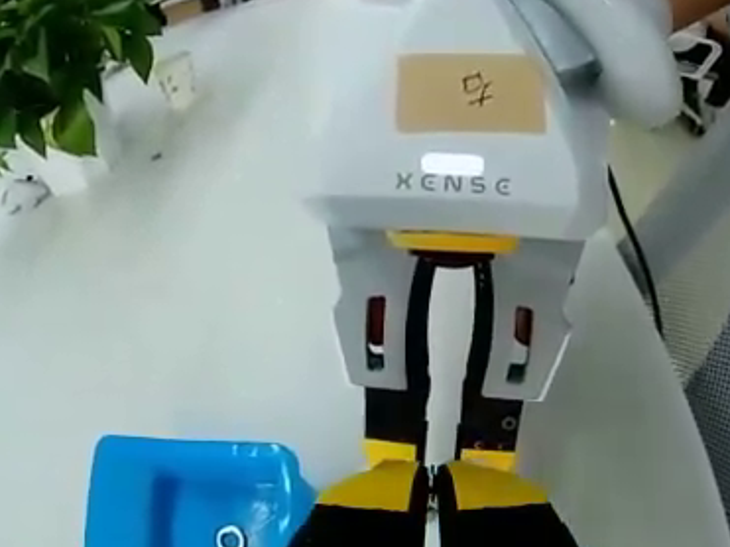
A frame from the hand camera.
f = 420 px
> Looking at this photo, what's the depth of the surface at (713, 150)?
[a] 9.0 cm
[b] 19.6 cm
[b] 19.6 cm
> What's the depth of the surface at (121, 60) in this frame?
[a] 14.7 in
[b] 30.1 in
[a] 14.7 in
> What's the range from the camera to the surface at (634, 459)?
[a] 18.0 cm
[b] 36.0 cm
[a] 18.0 cm
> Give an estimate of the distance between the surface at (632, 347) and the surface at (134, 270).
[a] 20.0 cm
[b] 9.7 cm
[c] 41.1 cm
[c] 41.1 cm
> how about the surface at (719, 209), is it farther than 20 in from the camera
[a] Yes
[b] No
[b] No
